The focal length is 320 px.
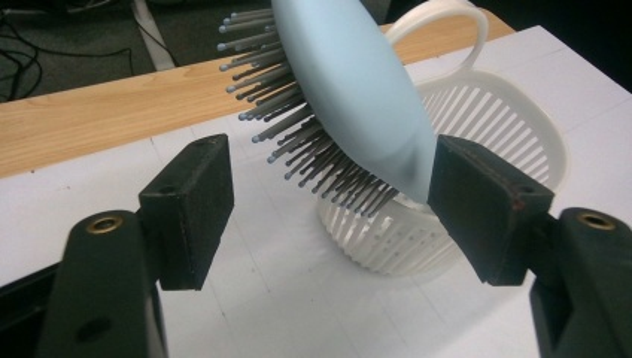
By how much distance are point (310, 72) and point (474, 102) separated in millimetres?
186

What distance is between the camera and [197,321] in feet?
0.624

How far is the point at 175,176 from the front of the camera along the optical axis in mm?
81

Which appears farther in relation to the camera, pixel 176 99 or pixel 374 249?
pixel 176 99

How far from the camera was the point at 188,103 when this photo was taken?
0.306 m

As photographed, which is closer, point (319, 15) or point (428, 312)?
point (319, 15)

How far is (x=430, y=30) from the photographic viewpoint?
43.5 centimetres

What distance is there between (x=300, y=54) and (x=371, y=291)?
0.176m

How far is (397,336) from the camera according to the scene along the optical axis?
203mm

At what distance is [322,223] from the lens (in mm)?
232

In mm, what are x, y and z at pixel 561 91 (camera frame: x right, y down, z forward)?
(289, -103, 379)

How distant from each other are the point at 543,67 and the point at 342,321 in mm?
403

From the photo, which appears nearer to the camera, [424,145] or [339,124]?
[339,124]

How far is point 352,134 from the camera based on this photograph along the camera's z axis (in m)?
0.087

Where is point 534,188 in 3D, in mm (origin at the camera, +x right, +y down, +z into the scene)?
(52, 2, 77)

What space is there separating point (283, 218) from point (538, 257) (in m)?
0.178

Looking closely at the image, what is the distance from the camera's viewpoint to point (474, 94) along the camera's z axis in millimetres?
223

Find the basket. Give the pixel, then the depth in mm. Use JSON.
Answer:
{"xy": [491, 127], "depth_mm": 229}
